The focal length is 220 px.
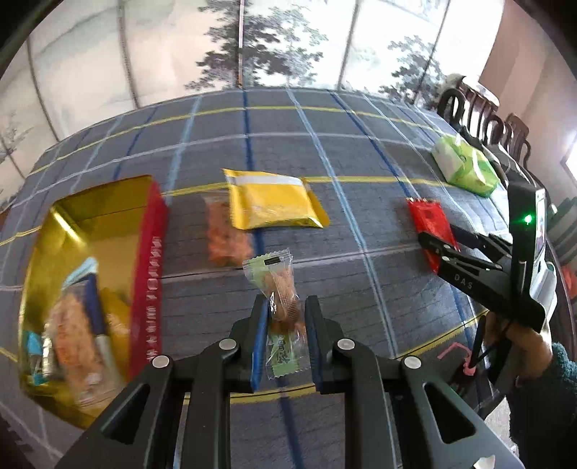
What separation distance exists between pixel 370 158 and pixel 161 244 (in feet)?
0.992

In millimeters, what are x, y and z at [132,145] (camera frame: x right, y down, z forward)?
(-269, -173, 287)

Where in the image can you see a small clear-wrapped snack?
(280, 294)

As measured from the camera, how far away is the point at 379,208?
9.86 inches

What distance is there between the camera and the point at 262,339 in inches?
3.28

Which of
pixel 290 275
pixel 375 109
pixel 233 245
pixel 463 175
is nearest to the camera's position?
pixel 290 275

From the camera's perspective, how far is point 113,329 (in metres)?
0.133

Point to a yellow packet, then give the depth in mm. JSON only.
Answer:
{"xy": [274, 204], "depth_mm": 209}

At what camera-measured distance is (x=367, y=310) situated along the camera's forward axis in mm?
185

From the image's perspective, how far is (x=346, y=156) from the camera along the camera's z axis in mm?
299

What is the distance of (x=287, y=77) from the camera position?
779 mm

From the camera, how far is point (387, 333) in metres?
0.174

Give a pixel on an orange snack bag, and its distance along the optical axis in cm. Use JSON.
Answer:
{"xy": [225, 235], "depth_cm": 19.2}

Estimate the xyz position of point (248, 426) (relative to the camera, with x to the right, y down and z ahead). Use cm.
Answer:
(-3.0, 13.7, 12.5)

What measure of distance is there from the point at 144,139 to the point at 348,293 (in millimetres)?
392

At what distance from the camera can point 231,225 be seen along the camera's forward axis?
0.196 meters

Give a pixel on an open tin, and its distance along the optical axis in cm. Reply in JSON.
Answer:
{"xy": [148, 274], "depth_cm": 15.2}

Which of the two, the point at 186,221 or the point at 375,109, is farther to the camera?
the point at 375,109

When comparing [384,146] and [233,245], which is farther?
[384,146]

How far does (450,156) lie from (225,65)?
864 mm

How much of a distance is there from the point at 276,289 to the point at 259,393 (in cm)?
9.2
